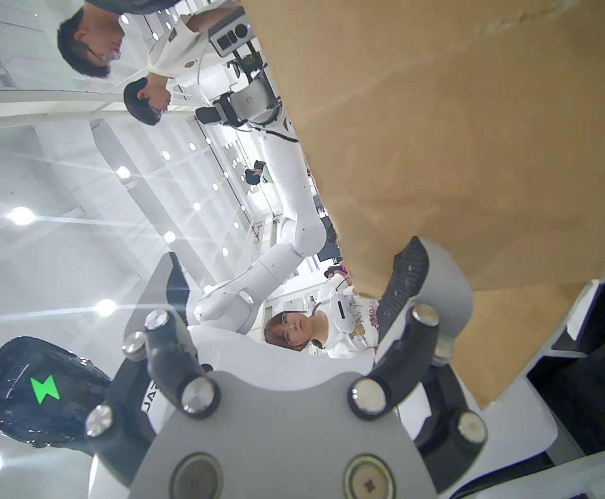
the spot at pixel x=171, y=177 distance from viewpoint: 5.4 metres.
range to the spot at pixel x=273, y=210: 7.4 metres.
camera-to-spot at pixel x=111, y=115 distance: 4.4 metres.
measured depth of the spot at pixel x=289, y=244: 0.6 metres.
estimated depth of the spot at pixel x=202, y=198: 6.1 metres.
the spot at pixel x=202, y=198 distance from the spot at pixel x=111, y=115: 2.5 metres.
